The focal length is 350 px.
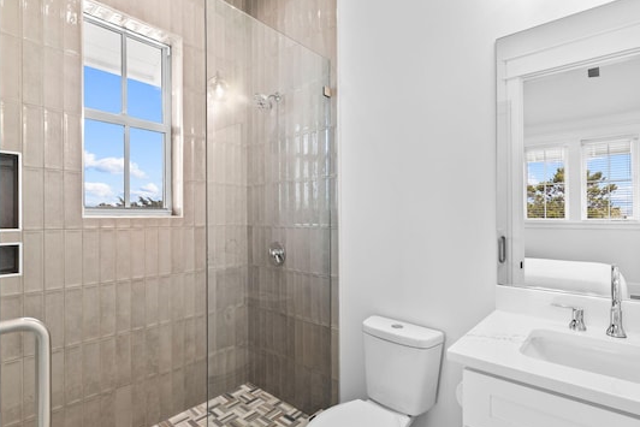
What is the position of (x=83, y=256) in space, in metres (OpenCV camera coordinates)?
(-1.19, 0.22, 1.83)

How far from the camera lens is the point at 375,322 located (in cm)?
165

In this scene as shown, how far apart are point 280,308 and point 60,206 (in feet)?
3.84

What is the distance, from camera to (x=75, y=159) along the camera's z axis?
1.82 m

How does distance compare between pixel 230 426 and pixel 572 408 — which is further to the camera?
pixel 230 426

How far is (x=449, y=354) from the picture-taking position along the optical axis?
99 cm

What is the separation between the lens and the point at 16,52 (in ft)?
5.48

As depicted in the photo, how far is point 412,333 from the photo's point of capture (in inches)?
59.5

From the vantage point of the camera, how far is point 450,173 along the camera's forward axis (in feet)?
4.95

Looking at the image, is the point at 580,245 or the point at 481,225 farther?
the point at 481,225

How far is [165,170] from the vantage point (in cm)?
225

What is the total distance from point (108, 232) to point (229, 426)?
3.84 ft

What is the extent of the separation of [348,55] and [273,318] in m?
1.45

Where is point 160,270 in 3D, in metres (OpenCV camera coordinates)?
(-0.93, 0.34, 2.11)

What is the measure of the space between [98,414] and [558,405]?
2103 mm

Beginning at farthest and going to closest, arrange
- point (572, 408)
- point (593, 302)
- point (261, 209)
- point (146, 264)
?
point (146, 264) → point (261, 209) → point (593, 302) → point (572, 408)

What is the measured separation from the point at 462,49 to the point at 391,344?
1.32 metres

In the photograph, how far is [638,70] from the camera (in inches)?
42.9

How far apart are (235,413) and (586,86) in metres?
1.93

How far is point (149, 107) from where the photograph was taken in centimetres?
223

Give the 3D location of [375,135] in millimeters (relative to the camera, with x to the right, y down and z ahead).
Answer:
(291, -399, 1793)

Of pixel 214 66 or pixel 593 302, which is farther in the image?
pixel 214 66

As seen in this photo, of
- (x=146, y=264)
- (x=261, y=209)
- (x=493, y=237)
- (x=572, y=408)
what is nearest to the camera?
(x=572, y=408)
